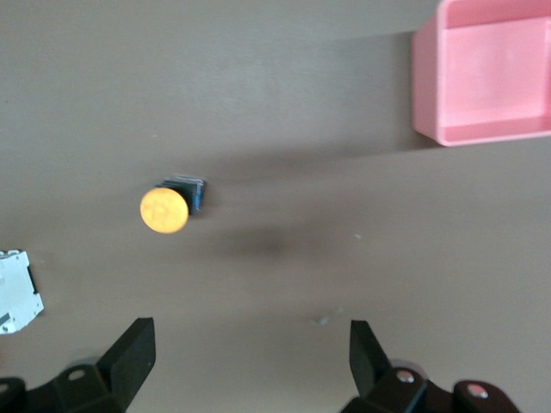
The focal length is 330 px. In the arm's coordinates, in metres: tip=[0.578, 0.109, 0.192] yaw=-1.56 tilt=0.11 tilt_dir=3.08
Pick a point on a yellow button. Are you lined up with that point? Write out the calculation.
Yellow button: pixel (164, 208)
Spot straight below the gripper: (267, 220)
Gap right in the image ≈ -0.082 m
Gap up in the image ≈ 0.033 m
Image right, in the arm's axes = (cos(yaw), sin(yaw)) = (cos(-1.56), sin(-1.56)) = (0.011, -1.000)
Image up, in the arm's axes = (-sin(yaw), cos(yaw)) = (1.000, 0.011)
Move = gap right * image right + gap up * image up = -0.082 * (0.011, -1.000) + 0.033 * (1.000, 0.011) = (0.032, 0.082) m
Goal = tip + move = (0.578, 0.109) + (0.032, 0.082) = (0.610, 0.191) m
Distance to move = sqrt(0.032^2 + 0.082^2) = 0.088 m
Lined up (within 0.02 m)? 0.088 >= 0.02, so no
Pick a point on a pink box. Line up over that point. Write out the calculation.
Pink box: pixel (480, 66)
Spot straight below the gripper: (267, 220)
Gap right in the image ≈ 0.211 m
Gap up in the image ≈ 0.153 m
Image right, in the arm's axes = (cos(yaw), sin(yaw)) = (cos(-1.56), sin(-1.56)) = (0.011, -1.000)
Image up, in the arm's axes = (-sin(yaw), cos(yaw)) = (1.000, 0.011)
Move = gap right * image right + gap up * image up = 0.211 * (0.011, -1.000) + 0.153 * (1.000, 0.011) = (0.155, -0.209) m
Goal = tip + move = (0.578, 0.109) + (0.155, -0.209) = (0.733, -0.100) m
Distance to move = sqrt(0.155^2 + (-0.209)^2) = 0.260 m
Lined up before the move (within 0.02 m)? 0.260 >= 0.02, so no
